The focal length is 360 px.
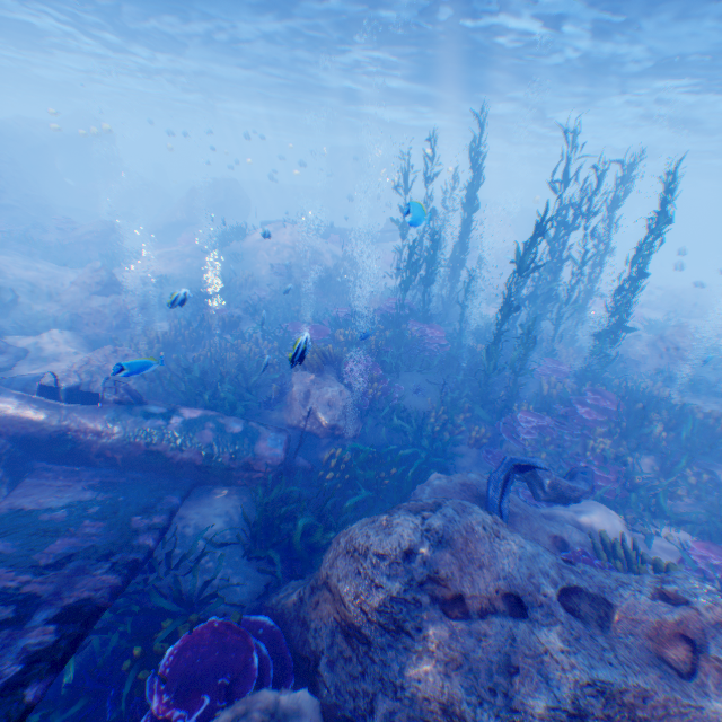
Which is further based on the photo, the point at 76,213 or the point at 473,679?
the point at 76,213

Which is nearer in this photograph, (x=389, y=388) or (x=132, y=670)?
(x=132, y=670)

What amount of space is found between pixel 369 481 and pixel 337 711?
478cm

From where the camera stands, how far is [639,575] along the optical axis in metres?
4.61

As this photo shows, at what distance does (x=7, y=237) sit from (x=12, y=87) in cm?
3960

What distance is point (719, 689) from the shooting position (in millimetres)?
3523

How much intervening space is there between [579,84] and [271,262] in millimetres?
20129

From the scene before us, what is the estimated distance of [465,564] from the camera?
15.1 ft

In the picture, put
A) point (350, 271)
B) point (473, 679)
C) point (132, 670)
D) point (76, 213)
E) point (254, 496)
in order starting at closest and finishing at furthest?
1. point (473, 679)
2. point (132, 670)
3. point (254, 496)
4. point (350, 271)
5. point (76, 213)

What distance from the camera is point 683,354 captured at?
16156mm

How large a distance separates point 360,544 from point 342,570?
0.38 metres

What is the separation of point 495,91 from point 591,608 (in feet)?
93.8

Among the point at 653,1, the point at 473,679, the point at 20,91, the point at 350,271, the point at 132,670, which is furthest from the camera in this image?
the point at 20,91

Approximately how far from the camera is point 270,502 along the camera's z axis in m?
7.33

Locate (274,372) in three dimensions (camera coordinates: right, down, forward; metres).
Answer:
(-2.70, 0.37, 11.27)

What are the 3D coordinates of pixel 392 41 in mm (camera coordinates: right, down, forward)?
(1512, -15587, 17594)

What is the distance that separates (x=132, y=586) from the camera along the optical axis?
550 cm

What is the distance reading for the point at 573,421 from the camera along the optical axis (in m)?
9.92

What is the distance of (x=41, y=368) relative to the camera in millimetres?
9859

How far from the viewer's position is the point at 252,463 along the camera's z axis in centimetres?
752

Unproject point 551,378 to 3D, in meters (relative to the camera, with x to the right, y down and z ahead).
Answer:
(6.34, 0.58, 12.04)

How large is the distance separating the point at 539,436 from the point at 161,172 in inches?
2351

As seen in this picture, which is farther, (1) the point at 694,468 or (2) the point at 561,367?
(2) the point at 561,367
